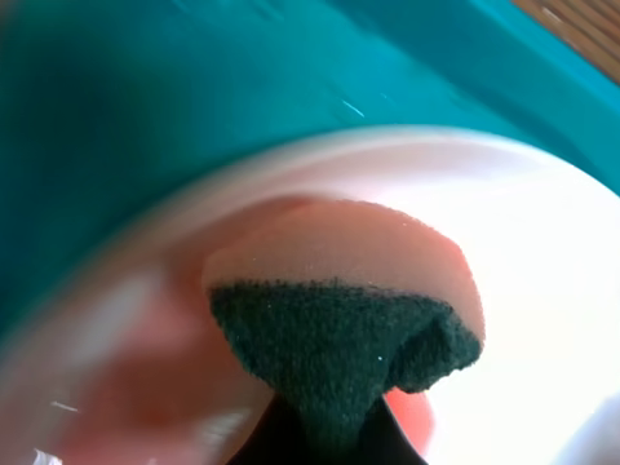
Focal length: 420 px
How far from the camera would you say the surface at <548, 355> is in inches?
Roughly 4.9 inches.

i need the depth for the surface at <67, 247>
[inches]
I'd say 3.5 inches.

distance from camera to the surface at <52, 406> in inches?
3.8 inches or so.

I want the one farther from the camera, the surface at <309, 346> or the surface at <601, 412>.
Looks like the surface at <601, 412>.

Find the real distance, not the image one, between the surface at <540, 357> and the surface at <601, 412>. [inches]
~1.4 inches

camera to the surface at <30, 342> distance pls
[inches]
3.6 inches, roughly.

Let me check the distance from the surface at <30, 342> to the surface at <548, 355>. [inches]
About 5.4 inches, straight-line.

